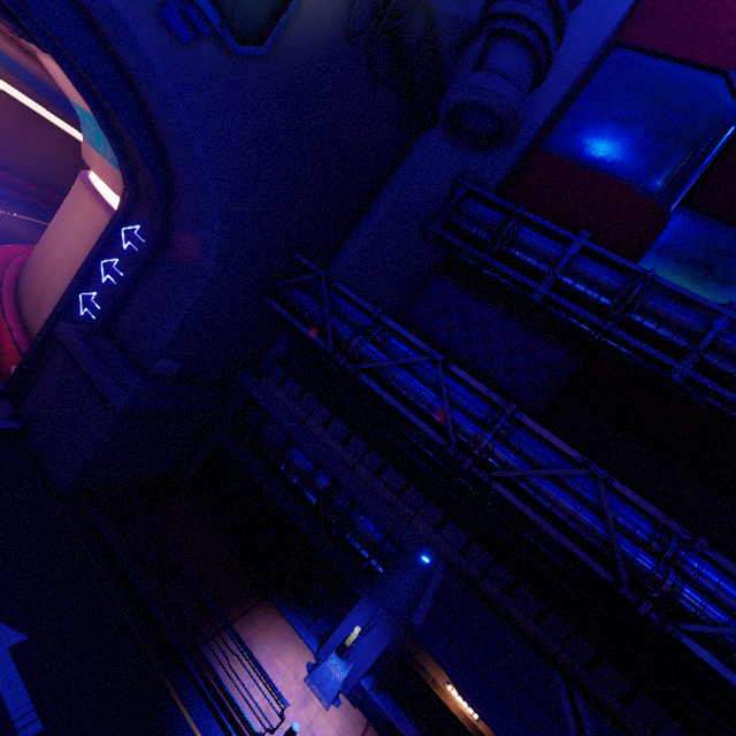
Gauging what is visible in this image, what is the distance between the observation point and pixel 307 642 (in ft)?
41.5

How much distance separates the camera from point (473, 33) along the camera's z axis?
10.8m

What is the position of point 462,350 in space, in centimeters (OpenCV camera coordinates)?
(402, -76, 1561)

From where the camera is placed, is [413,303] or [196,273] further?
[413,303]

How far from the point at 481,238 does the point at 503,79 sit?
5.74 meters

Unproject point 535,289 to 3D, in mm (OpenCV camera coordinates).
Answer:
(6227, -2932, 13695)

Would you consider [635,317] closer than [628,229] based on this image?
Yes

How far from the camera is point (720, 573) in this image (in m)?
9.27

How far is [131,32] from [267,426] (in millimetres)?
11646

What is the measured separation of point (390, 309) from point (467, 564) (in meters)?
10.3

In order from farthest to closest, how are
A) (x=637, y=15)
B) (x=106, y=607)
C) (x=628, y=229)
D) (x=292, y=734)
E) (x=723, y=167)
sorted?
(x=723, y=167)
(x=637, y=15)
(x=628, y=229)
(x=106, y=607)
(x=292, y=734)

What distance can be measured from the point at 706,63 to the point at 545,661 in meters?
22.4

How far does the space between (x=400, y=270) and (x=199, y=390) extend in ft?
31.3

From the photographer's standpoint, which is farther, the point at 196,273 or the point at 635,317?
the point at 635,317

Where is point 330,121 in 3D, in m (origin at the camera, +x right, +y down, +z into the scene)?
(-1.15, -7.60, 11.34)

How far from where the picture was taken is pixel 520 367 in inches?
581

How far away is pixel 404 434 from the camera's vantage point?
548 inches

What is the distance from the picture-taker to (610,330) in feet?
41.4

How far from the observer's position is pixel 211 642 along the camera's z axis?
34.9 feet

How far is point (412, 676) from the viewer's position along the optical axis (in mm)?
12078

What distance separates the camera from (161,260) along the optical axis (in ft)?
40.3

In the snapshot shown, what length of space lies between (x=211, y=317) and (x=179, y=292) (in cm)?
121

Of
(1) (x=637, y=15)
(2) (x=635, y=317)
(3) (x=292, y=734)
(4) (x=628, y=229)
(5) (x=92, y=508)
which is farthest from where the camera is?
(1) (x=637, y=15)
